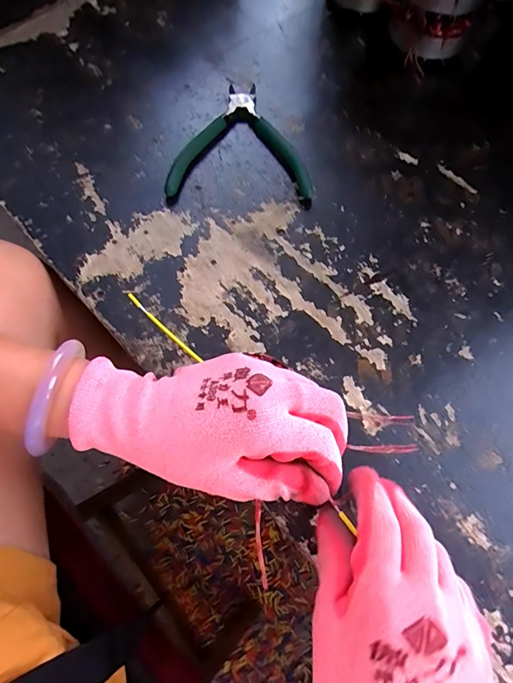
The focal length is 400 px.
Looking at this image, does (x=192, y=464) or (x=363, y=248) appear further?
(x=363, y=248)

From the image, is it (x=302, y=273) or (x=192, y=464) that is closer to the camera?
(x=192, y=464)

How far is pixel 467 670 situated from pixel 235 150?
40.8cm

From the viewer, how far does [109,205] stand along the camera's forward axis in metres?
0.37

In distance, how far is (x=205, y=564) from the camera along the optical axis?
764mm

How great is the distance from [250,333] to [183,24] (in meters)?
0.37

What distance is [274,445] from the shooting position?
206 millimetres

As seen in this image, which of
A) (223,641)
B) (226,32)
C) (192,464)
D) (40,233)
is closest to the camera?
(192,464)

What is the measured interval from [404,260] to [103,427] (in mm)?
275

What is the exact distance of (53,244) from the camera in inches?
13.84

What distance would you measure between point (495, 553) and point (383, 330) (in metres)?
0.17

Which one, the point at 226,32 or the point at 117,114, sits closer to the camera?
the point at 117,114

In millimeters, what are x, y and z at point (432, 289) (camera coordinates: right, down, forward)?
(148, -44, 341)

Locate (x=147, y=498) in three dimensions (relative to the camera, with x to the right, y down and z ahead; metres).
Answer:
(-0.218, 0.315, 0.808)

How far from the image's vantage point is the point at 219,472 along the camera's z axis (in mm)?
213

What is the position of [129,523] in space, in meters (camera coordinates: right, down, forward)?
(-0.249, 0.356, 0.792)

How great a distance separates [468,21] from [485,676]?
0.53 m

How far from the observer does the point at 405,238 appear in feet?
1.18

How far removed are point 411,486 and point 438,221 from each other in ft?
0.76

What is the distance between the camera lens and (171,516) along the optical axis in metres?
0.79

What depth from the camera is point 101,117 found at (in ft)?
1.31

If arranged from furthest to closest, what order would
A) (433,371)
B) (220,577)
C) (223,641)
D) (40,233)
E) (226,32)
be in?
(220,577)
(223,641)
(226,32)
(40,233)
(433,371)

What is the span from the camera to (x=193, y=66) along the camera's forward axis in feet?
1.42
